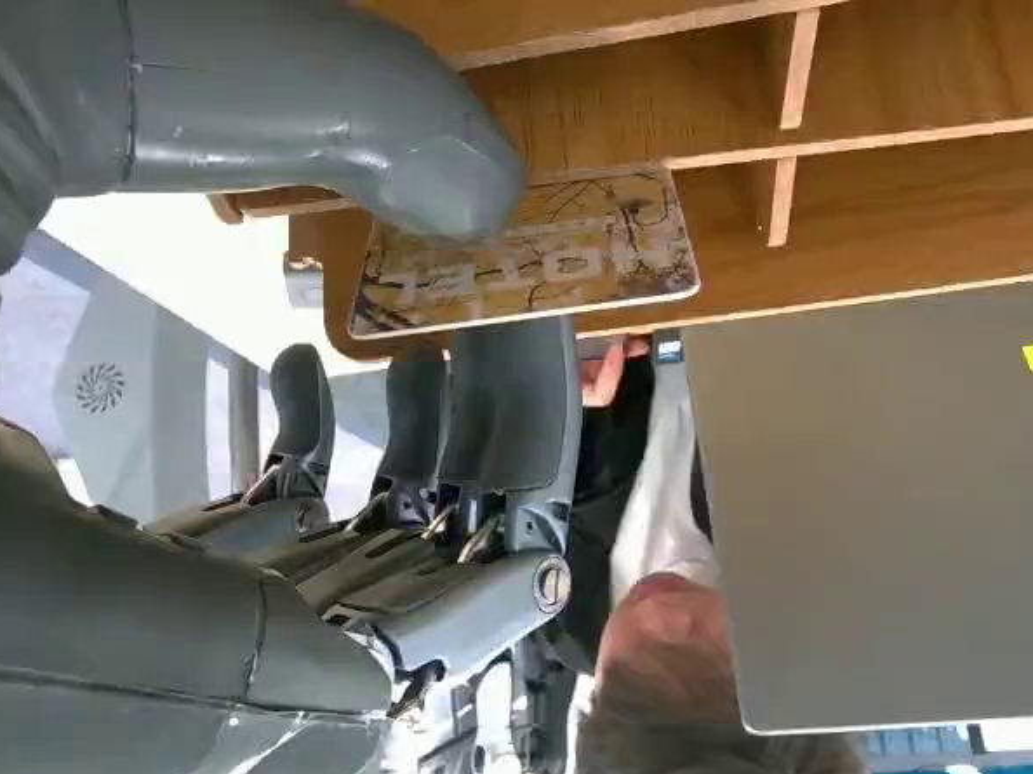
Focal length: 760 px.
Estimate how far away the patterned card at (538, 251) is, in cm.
13.0
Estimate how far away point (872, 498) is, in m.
0.31
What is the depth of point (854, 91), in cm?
12.9
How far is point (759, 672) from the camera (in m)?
0.29
